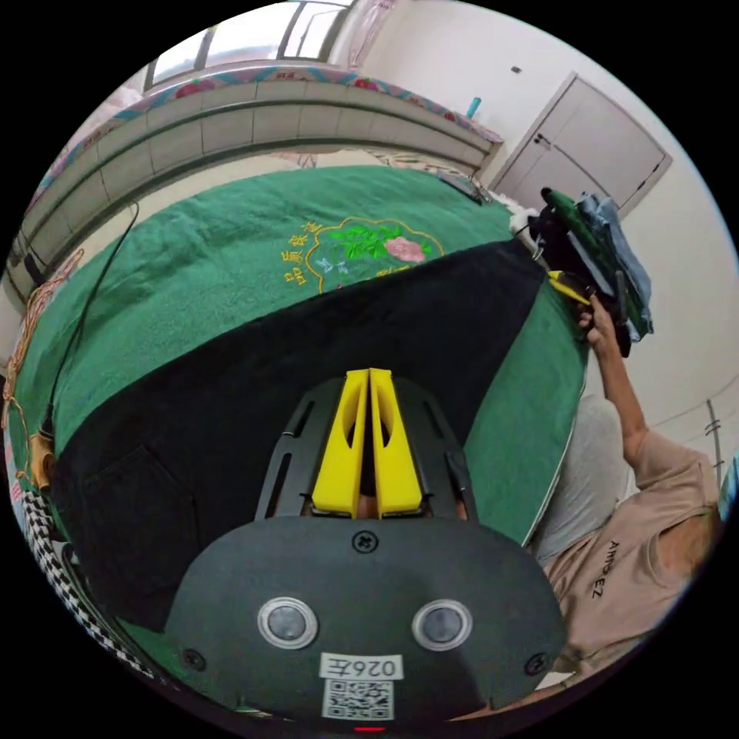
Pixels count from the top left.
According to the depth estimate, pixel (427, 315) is 10 inches from the camera.
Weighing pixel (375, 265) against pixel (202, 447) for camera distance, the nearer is pixel (202, 447).
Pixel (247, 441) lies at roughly 6 inches from the camera.
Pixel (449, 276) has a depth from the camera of 12 inches.
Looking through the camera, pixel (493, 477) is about 8 inches away.
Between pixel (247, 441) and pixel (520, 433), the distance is 12 inches.
